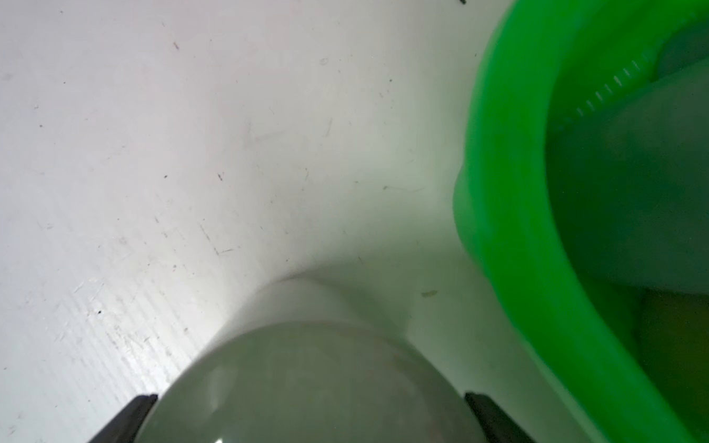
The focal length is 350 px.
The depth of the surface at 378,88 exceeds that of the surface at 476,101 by 0.094 meters.
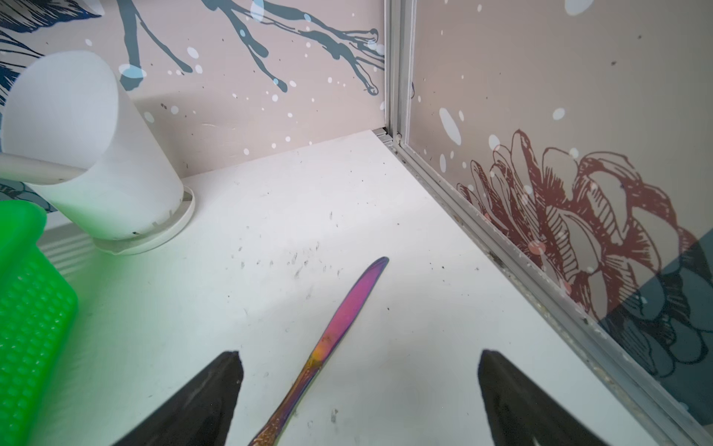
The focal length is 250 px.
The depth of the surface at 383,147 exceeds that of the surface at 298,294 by 0.192 meters.
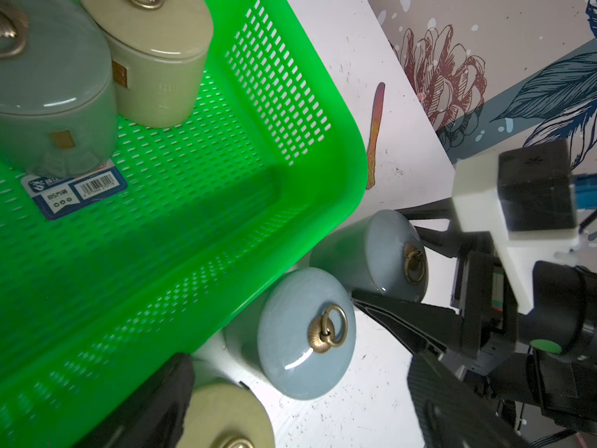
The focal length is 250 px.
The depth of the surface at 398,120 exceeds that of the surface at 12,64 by 0.347 meters.
